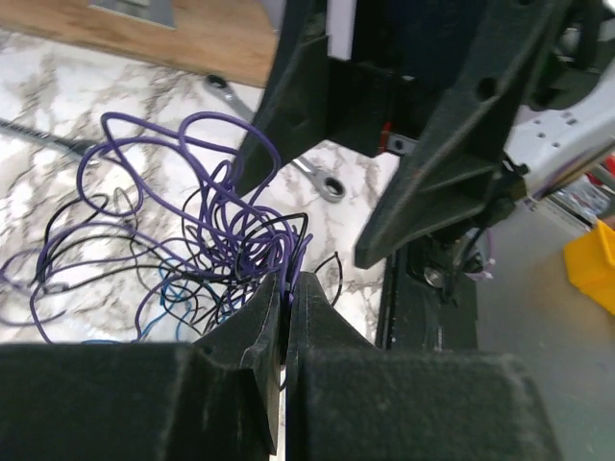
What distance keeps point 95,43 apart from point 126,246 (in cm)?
25.3

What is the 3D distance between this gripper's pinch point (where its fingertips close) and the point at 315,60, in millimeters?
116

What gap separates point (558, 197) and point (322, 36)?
35.20 inches

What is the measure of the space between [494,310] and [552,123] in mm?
246

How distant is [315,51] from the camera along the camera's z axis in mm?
187

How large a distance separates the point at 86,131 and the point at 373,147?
0.933ft

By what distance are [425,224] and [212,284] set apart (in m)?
0.212

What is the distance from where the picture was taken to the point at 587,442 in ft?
1.472

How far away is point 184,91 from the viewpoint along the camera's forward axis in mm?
448

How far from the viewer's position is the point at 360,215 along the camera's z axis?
19.02 inches

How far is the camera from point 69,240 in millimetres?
289

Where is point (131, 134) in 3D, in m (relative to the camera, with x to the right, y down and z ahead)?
(-0.179, -0.100, 0.374)

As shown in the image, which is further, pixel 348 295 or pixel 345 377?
pixel 348 295

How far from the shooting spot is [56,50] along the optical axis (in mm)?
387

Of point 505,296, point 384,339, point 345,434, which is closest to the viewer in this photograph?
point 345,434

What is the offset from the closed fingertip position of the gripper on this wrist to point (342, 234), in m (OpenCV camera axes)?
(0.045, -0.019, 0.296)

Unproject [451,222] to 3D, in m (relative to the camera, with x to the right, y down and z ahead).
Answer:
(0.067, -0.006, 0.179)

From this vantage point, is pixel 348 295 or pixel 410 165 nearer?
pixel 410 165

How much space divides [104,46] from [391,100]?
372 mm

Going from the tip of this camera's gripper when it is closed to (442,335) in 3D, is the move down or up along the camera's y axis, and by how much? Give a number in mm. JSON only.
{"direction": "down", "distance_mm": 97}

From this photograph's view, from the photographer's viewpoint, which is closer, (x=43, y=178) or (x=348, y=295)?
(x=43, y=178)

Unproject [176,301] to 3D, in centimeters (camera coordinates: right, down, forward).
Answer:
(-10.7, 5.3, 30.1)

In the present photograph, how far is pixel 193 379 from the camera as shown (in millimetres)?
33

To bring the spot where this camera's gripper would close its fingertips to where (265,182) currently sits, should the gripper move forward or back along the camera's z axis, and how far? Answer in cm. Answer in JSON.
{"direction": "forward", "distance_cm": 5.7}

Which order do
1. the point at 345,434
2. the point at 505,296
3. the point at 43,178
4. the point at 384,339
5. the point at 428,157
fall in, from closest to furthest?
1. the point at 345,434
2. the point at 428,157
3. the point at 43,178
4. the point at 384,339
5. the point at 505,296

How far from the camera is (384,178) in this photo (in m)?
0.559

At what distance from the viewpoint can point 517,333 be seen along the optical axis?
50.2 cm
